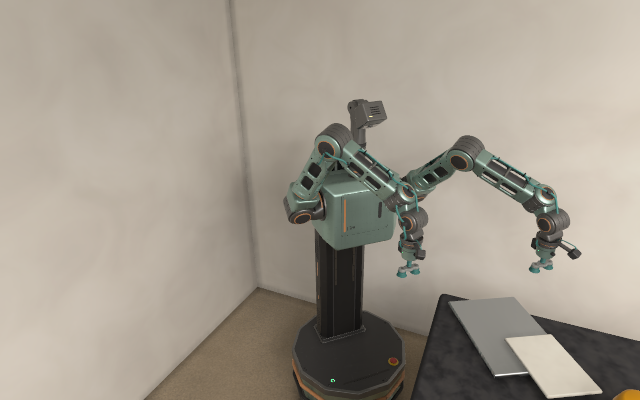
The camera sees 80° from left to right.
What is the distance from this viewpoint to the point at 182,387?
1.98 metres

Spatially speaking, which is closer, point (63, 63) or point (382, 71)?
point (63, 63)

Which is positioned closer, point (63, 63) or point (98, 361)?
point (63, 63)

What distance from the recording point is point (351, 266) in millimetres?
1786

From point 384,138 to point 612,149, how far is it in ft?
3.13

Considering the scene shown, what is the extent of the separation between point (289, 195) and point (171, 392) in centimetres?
133.4

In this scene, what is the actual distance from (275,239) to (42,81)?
60.76 inches

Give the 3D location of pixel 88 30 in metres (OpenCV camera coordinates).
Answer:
(-0.844, -0.618, 1.381)

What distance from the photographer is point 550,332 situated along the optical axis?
50.23 inches

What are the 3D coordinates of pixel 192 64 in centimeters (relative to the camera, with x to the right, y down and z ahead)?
(-62.6, -66.5, 186.1)

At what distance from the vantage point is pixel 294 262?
2516 mm

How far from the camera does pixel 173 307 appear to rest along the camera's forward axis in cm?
200.4

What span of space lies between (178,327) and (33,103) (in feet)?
4.29

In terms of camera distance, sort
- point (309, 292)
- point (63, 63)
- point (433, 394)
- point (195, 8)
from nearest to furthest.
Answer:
point (433, 394)
point (63, 63)
point (195, 8)
point (309, 292)

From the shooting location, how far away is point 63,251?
1.43 metres

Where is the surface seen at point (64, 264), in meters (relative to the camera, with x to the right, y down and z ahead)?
(-0.968, 0.244, 1.436)

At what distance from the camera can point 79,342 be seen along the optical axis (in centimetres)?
154.2

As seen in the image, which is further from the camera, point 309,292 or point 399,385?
point 309,292

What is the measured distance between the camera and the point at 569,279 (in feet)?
5.92

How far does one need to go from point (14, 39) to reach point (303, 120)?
125.8cm

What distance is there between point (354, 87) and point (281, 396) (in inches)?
63.04

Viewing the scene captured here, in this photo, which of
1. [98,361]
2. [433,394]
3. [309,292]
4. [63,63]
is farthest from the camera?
[309,292]

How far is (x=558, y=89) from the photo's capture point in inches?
60.84
